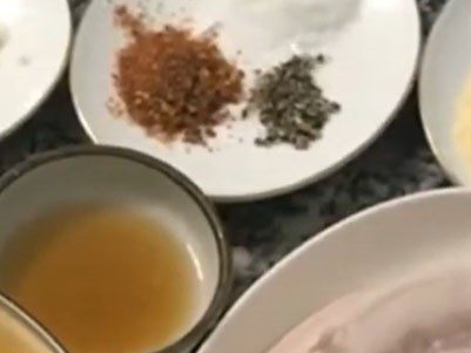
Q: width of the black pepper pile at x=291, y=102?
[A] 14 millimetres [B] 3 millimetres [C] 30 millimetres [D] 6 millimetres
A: C
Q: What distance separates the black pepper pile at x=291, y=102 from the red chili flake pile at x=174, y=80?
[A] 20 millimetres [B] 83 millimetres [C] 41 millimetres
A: C
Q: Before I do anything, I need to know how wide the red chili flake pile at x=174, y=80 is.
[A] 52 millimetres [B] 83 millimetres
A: A
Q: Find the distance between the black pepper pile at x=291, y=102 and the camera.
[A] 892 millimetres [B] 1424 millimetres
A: A
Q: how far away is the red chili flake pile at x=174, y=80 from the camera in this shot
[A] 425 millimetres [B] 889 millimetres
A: B
